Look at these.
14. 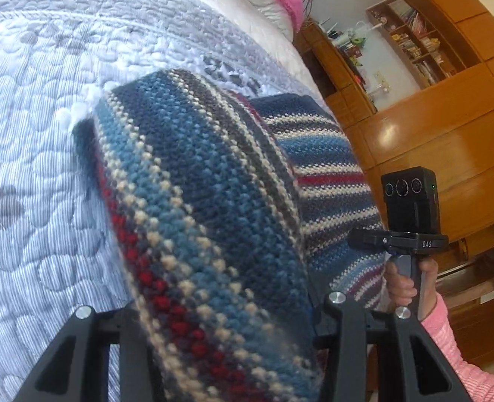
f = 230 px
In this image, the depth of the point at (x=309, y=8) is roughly 152.0 cm.
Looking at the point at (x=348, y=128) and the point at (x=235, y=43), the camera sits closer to the point at (x=235, y=43).
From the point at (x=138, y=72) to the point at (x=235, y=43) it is 23.1 cm.
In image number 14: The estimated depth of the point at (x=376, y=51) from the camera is 180.5 cm.
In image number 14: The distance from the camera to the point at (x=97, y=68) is 13.1 cm.
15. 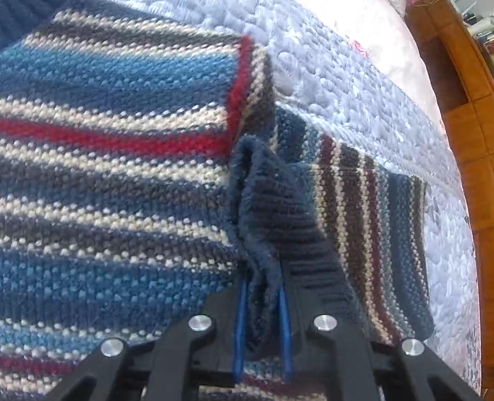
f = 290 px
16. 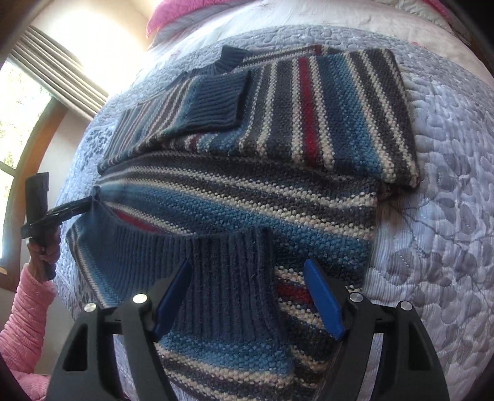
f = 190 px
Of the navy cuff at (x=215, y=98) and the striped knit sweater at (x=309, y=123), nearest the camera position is the striped knit sweater.
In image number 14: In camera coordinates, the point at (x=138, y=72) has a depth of 16.3 cm.
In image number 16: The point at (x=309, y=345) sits 8.7 cm from the camera.
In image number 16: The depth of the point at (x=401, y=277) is 8.8 cm.
